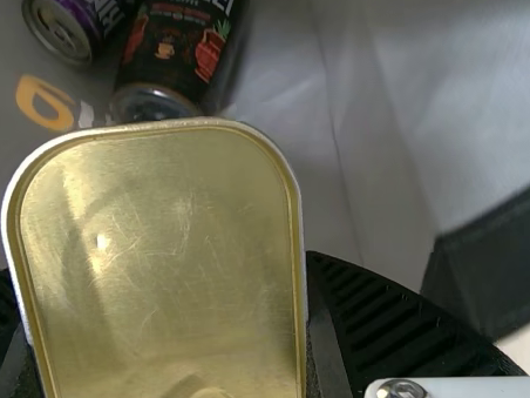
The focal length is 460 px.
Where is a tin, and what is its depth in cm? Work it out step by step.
Pixel: (164, 292)
Opposite edges: (25, 320), (305, 315)
Size in pixels = sqrt((305 - 25)^2 + (320 - 315)^2) = 280 px
True size ≈ 5.5 cm
Depth = focal length * true size / size in pixels = 460 * 5.5 / 280 = 9.0 cm
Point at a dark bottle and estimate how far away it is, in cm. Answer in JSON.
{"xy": [179, 36], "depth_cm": 27.4}
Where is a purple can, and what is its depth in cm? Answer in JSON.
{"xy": [65, 13], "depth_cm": 28.2}
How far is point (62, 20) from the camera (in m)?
0.286
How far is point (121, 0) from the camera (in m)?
0.298
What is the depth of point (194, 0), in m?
0.284
